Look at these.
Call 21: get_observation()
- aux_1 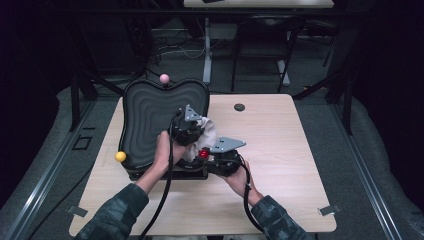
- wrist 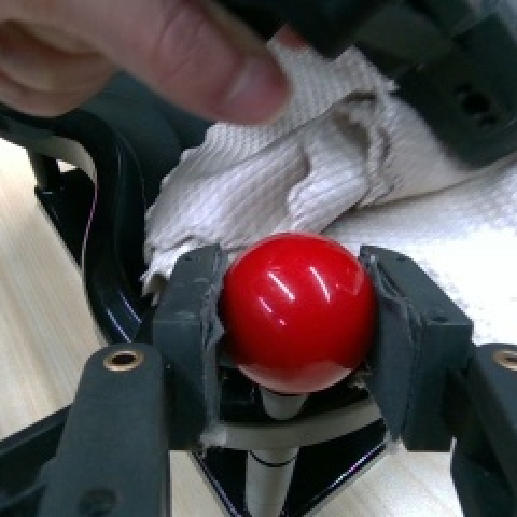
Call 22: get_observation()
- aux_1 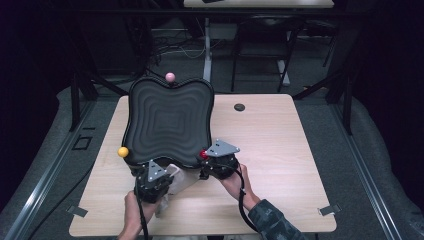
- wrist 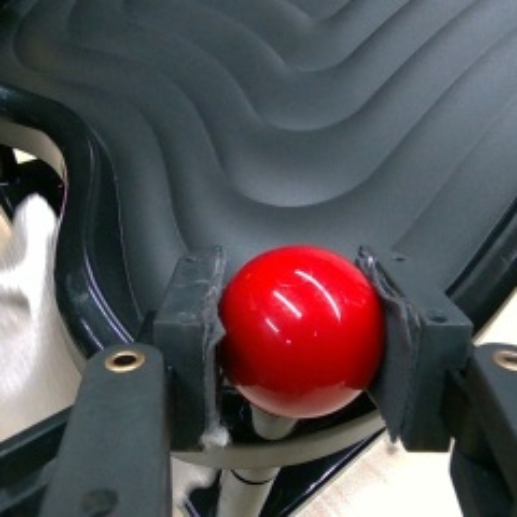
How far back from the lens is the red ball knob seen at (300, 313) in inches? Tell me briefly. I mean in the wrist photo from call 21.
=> Its depth is about 2.9 inches.
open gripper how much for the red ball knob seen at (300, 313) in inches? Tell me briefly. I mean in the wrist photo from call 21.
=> 1.0 inches
